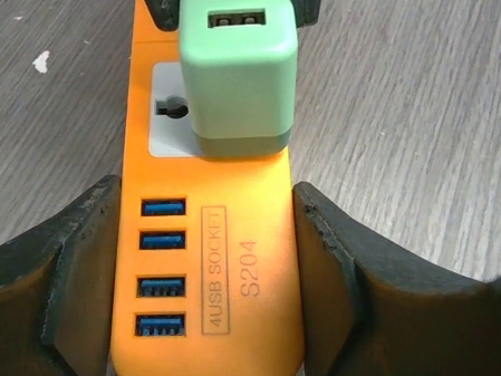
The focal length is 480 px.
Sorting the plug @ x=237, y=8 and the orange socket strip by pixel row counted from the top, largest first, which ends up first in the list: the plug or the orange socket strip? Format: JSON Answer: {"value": "the orange socket strip"}
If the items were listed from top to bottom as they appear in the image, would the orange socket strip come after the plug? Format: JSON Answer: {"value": "yes"}
